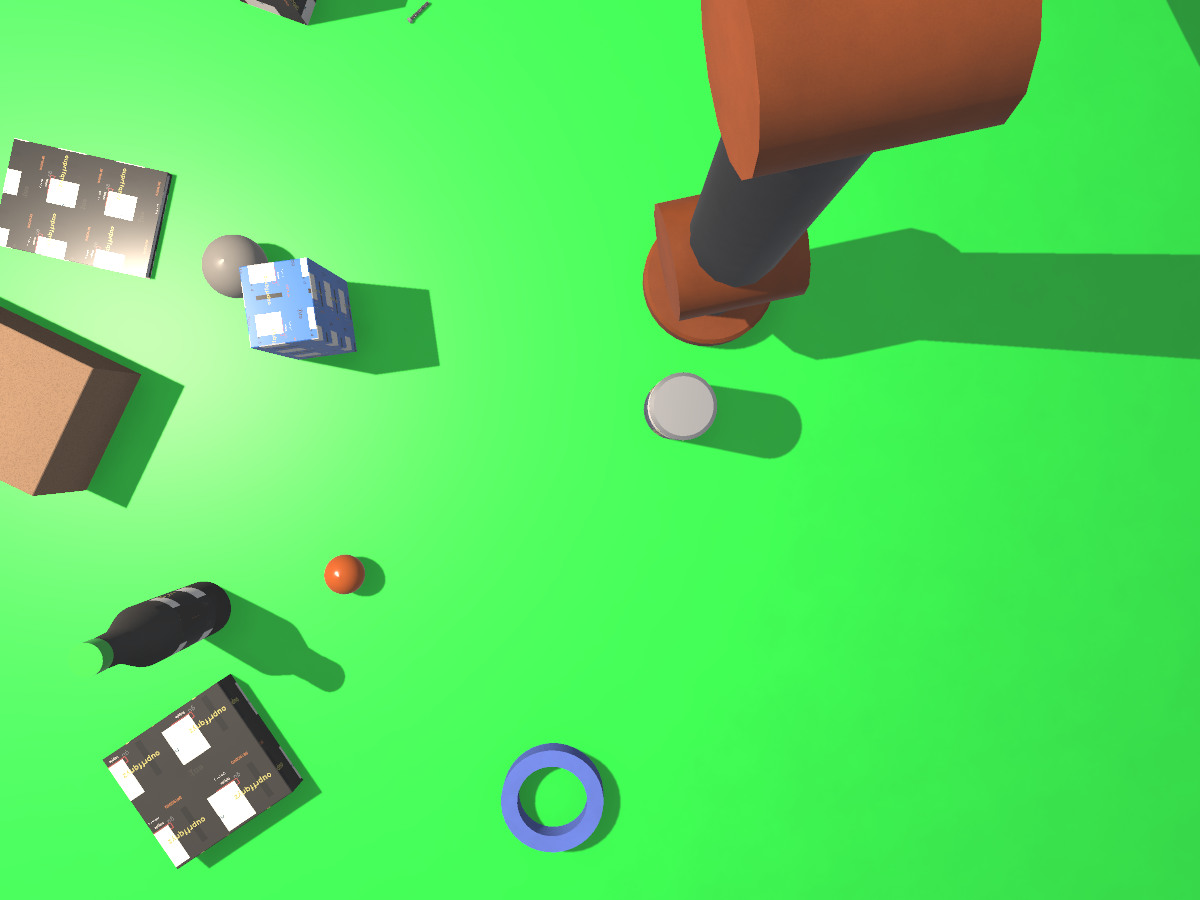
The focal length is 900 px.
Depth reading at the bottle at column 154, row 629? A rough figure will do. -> About 33 in.
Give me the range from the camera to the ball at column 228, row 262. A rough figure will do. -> About 37 in.
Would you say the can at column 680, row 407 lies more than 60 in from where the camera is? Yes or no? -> No.
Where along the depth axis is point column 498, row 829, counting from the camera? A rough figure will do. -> About 40 in.
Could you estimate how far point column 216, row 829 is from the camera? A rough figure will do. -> About 38 in.
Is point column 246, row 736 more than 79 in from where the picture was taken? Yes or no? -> No.
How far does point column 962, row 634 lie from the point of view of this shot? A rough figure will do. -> About 39 in.
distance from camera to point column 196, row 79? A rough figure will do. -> About 39 in.
